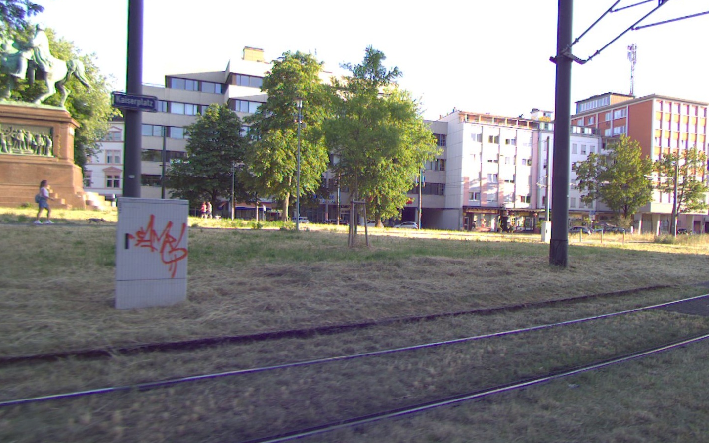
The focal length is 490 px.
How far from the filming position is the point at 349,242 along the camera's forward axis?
14404mm

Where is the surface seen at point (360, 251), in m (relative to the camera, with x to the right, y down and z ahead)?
(0.15, 0.71, 11.95)

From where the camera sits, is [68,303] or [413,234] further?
[413,234]

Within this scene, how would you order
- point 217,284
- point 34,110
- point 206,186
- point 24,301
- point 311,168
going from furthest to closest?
point 206,186, point 311,168, point 34,110, point 217,284, point 24,301

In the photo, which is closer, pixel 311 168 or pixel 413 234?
pixel 413 234

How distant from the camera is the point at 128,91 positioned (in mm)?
8185

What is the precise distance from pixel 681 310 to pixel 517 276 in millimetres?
2704

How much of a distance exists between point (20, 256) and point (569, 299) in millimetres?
10037

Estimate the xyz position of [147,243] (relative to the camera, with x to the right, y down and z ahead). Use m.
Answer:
(-2.67, 0.28, 6.36)

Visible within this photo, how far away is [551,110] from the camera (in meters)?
11.5

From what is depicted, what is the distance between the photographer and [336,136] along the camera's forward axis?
13.3 meters

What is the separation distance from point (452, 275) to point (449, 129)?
2865 inches

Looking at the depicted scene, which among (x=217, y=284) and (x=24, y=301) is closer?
(x=24, y=301)

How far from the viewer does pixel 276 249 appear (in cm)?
1199

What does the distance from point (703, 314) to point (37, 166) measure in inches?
1269

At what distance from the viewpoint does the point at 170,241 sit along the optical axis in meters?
6.50

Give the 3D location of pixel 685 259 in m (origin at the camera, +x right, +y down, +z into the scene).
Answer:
(10.49, 1.16, 15.07)

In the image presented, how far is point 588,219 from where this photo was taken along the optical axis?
235ft

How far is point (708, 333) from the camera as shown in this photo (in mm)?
6207

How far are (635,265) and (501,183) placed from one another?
67.7 m

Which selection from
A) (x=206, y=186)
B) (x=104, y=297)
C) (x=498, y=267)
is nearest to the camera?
(x=104, y=297)

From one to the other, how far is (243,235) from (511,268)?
8864mm

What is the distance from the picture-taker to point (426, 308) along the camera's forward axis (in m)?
6.91
